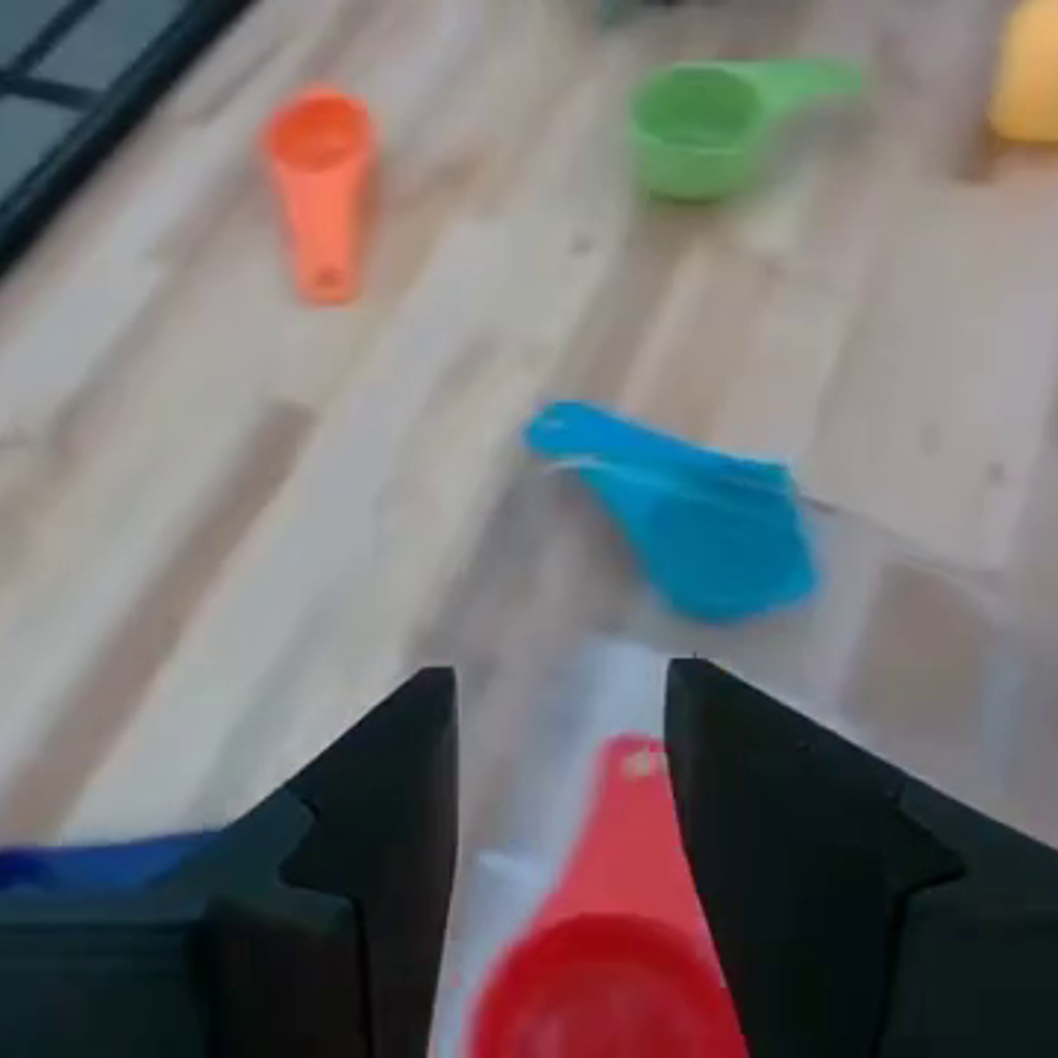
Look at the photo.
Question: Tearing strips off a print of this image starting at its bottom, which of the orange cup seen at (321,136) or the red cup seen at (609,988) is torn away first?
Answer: the red cup

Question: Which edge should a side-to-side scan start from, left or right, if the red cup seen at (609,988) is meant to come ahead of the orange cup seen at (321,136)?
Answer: right

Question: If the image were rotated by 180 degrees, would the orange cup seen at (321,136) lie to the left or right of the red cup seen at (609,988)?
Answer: right

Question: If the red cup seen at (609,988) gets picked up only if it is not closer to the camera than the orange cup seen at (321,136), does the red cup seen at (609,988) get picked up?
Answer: no

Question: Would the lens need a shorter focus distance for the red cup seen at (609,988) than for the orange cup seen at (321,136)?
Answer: yes

